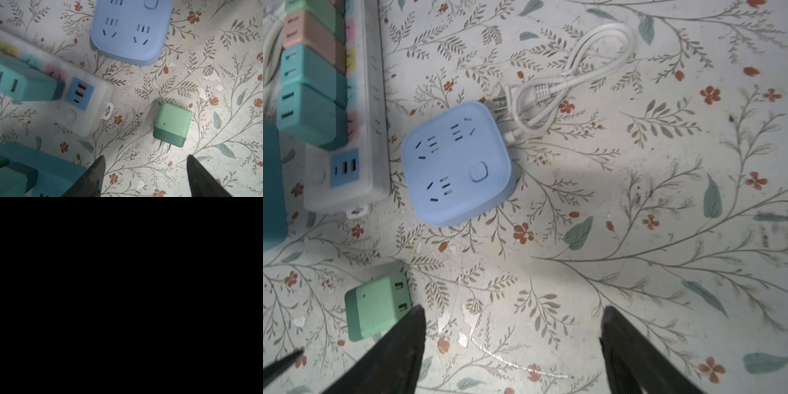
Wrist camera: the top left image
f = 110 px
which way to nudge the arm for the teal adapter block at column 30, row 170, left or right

left

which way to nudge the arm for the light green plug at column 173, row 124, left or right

right

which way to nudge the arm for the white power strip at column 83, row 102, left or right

left

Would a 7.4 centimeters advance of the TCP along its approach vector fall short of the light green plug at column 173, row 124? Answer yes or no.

No.

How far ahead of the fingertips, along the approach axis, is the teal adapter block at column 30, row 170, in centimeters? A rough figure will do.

4

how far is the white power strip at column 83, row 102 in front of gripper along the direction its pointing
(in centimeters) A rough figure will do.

7

